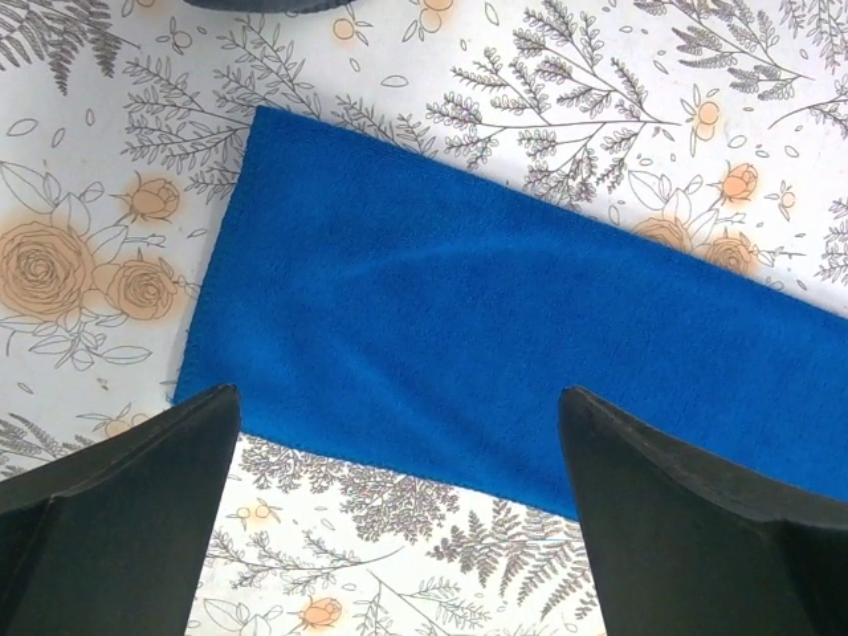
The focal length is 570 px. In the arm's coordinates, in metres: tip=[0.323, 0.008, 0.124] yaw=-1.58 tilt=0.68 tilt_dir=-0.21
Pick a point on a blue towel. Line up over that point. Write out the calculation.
Blue towel: pixel (419, 298)
Spot straight below the gripper: (361, 313)
Error right in the image ≈ 0.027 m
Error up in the image ≈ 0.006 m
Image right, in the arm's axes = (cos(yaw), sin(yaw)) = (cos(-1.58), sin(-1.58)) = (-0.009, -1.000)
Image up, in the arm's axes = (-sin(yaw), cos(yaw)) = (1.000, -0.009)
Move = error right * image right + error up * image up = 0.027 * (-0.009, -1.000) + 0.006 * (1.000, -0.009) = (0.006, -0.027) m
Goal = tip + move = (0.323, 0.008) + (0.006, -0.027) = (0.329, -0.019) m
Distance to move = sqrt(0.006^2 + (-0.027)^2) = 0.028 m
Lined up before moving (within 0.02 m)? 0.028 >= 0.02, so no
